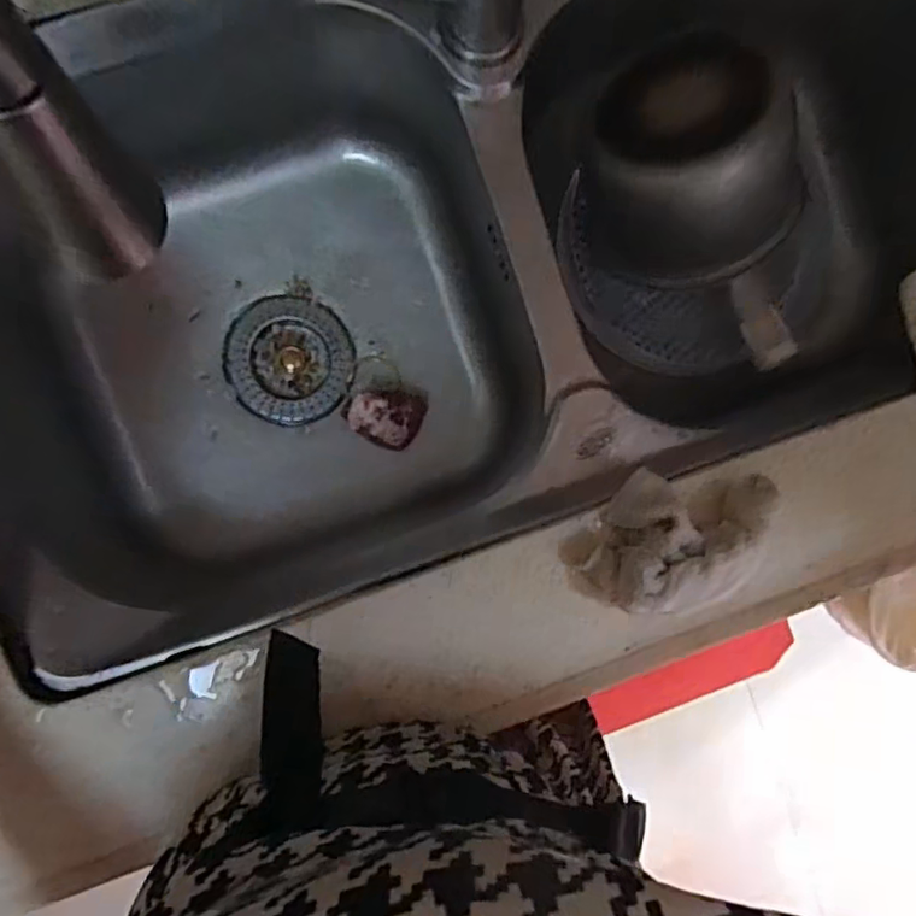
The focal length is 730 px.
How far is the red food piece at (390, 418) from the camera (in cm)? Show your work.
Edge pixels: (344, 414), (427, 414)
Physical size ≈ 7.2 cm
Size in the image = 427 - 344 = 83 px
Distance from the camera = focal length * physical size / size in the image = 730 * 7.2 / 83 = 63.3 cm
